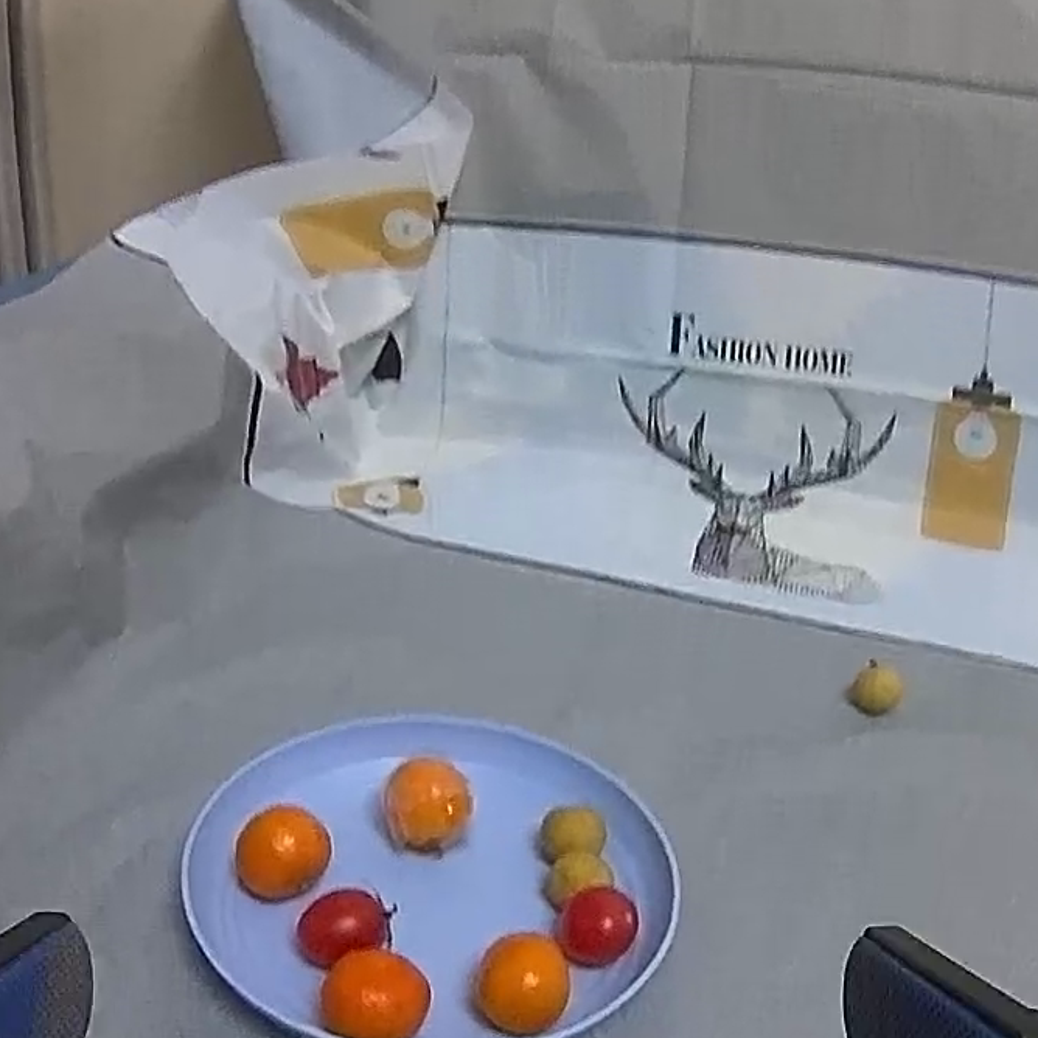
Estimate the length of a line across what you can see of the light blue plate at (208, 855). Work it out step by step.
Physical size: about 19.6 cm
Opposite edges: (189, 837), (672, 949)
Apparent size = sqrt((672 - 189)^2 + (949 - 837)^2) = 496 px
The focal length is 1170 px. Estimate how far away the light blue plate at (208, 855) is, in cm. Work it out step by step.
Depth = focal length * physical size / apparent size = 1170 * 19.6 / 496 = 46.2 cm
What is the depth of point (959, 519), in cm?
73.4
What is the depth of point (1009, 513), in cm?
72.4
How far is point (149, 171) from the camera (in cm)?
107.4
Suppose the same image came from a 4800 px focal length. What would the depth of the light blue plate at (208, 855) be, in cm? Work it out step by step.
Depth = focal length * physical size / apparent size = 4800 * 19.6 / 496 = 189.7 cm
